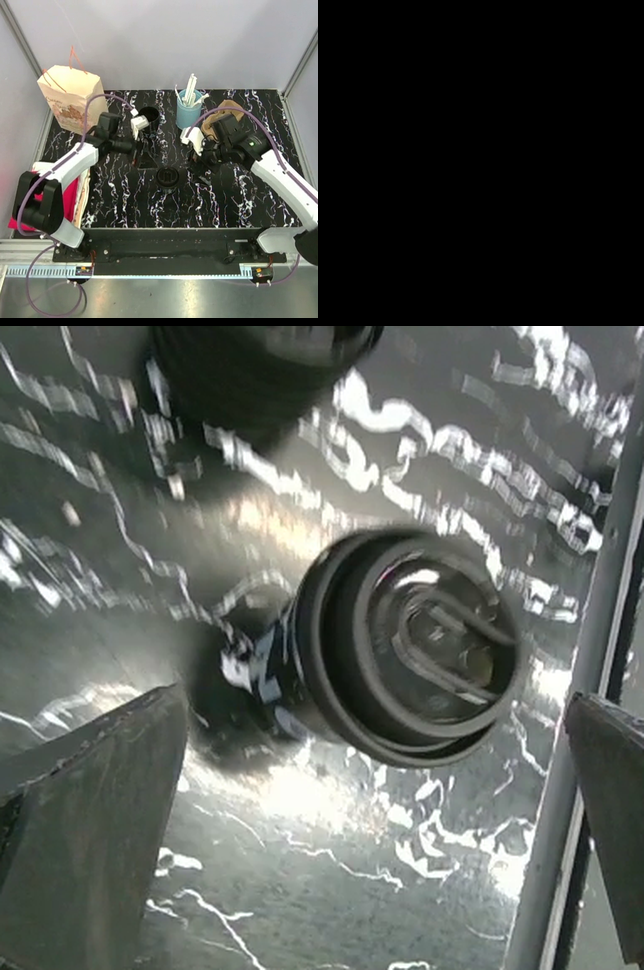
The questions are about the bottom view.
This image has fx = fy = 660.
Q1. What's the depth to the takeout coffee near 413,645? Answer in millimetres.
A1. Approx. 222 millimetres

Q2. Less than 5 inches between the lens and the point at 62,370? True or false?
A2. False

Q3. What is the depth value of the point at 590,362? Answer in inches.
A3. Approx. 18.3 inches

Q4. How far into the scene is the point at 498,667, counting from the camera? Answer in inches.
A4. Approx. 9.3 inches

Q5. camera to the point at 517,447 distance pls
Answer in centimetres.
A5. Approx. 41.5 centimetres

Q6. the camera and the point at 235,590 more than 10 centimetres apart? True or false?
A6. True

